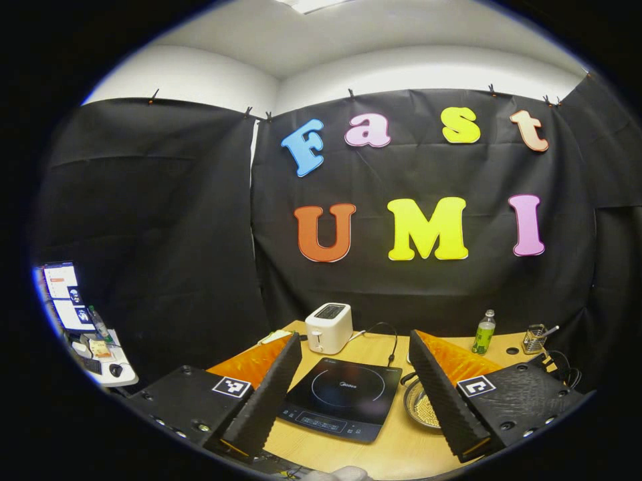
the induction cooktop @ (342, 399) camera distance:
37.4 centimetres
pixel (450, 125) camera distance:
69.3 centimetres
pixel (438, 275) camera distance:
75.2 centimetres
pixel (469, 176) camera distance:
68.4 centimetres
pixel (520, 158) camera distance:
54.9 centimetres
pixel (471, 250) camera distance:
69.3 centimetres
